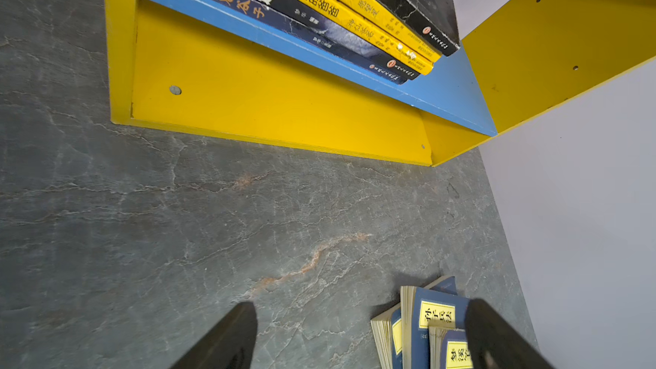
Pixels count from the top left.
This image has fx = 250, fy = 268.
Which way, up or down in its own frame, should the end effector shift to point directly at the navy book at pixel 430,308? down
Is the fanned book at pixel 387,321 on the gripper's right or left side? right
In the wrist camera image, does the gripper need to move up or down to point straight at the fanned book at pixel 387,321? down
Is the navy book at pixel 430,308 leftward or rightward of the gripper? right
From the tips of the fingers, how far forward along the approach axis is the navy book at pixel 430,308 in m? 0.168
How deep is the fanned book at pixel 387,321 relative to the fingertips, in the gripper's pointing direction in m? 0.133
